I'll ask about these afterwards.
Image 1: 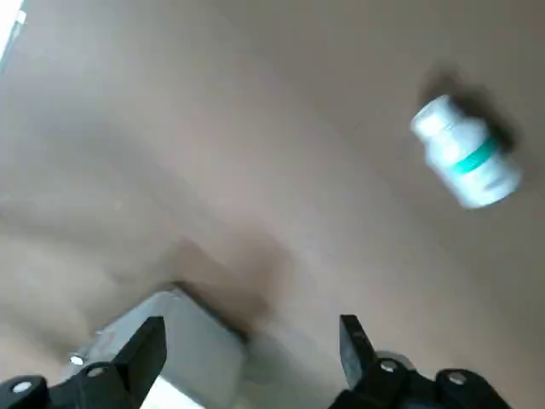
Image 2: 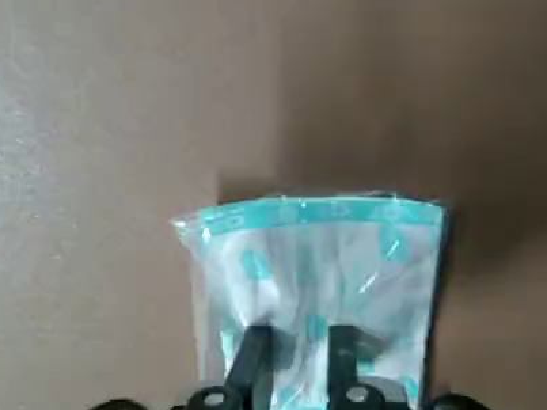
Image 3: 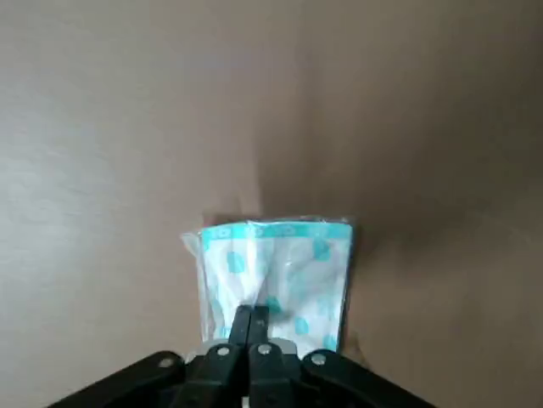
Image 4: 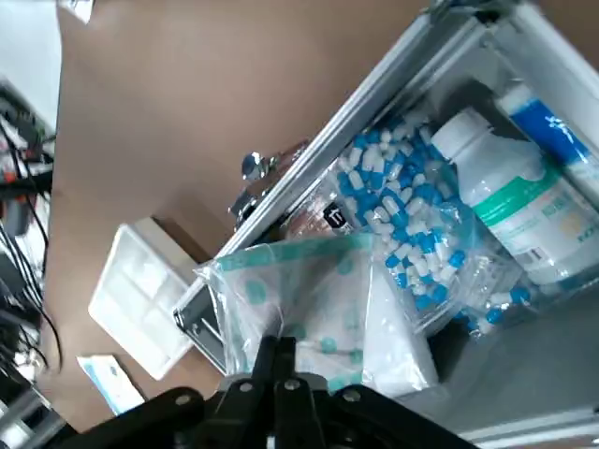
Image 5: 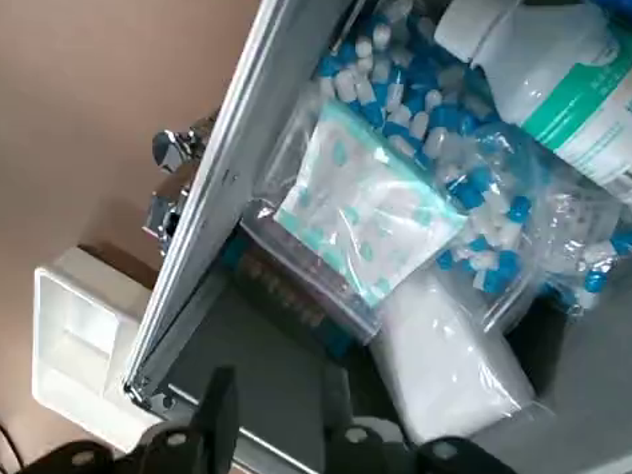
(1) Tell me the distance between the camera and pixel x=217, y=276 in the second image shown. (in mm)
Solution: 142
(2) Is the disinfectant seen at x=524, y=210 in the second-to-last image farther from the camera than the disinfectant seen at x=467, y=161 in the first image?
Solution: no
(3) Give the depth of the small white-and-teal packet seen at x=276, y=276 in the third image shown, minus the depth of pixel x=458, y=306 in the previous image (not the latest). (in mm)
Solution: -84
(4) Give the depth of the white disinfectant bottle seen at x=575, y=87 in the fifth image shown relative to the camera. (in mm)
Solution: 159
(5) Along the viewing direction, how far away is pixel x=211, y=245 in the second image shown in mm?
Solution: 139
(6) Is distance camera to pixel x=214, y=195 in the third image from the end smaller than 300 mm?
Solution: yes
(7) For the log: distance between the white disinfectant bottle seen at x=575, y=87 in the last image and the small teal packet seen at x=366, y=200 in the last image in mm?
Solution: 81
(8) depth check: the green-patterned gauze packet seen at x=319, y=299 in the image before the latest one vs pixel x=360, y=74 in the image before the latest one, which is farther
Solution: pixel x=360, y=74 in the image before the latest one
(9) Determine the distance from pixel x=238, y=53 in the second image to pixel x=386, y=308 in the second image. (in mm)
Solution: 78
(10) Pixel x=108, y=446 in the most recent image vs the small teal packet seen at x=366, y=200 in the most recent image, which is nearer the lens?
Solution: small teal packet seen at x=366, y=200 in the most recent image
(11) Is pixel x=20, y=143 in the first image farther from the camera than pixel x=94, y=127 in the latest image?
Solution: yes
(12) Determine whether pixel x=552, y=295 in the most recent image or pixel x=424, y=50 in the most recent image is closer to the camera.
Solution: pixel x=424, y=50 in the most recent image
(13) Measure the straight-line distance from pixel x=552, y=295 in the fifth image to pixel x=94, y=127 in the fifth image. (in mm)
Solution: 269
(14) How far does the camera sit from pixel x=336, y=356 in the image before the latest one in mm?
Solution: 157
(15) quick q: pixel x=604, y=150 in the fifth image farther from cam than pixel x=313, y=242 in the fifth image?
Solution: no
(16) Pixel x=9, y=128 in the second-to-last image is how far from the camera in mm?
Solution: 449
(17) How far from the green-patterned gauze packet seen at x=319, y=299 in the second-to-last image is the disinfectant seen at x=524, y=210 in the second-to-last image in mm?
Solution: 112
